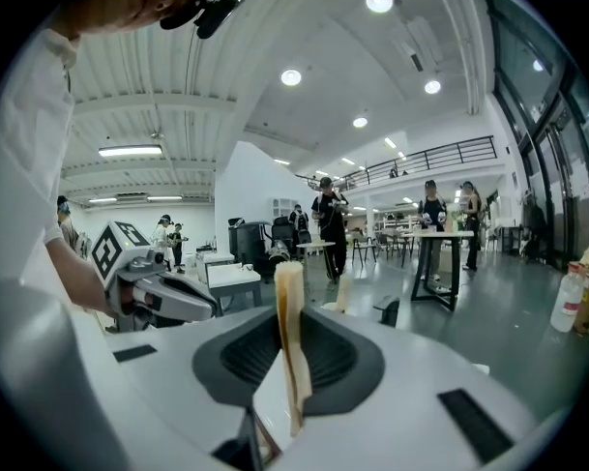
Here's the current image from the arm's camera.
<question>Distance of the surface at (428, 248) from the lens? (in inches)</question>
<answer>53.5</answer>
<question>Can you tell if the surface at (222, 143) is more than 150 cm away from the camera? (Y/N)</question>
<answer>Y</answer>
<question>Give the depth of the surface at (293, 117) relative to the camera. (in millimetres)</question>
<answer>5113</answer>
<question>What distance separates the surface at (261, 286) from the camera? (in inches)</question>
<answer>87.4</answer>
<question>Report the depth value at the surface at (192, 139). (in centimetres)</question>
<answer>204.1</answer>
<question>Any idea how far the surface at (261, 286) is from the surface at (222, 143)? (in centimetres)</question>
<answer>247.3</answer>
